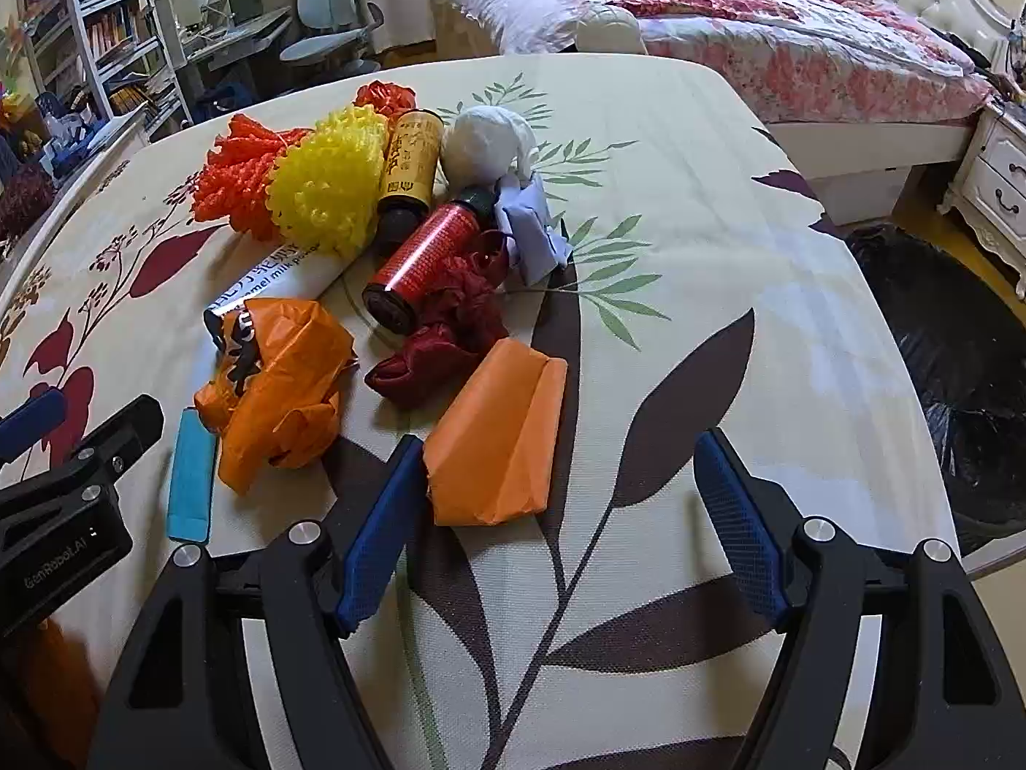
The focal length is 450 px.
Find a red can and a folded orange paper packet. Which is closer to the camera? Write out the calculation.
Red can: pixel (423, 260), depth ≈ 15.5 cm
Folded orange paper packet: pixel (496, 443), depth ≈ 11.4 cm
Depths: 11.4 < 15.5
Closer: folded orange paper packet
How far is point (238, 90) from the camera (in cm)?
140.5
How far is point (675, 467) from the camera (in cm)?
12.9
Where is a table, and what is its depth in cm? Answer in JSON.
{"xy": [773, 348], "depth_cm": 15.8}
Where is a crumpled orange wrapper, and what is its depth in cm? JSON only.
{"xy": [277, 385], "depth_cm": 10.8}
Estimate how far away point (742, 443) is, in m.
0.13
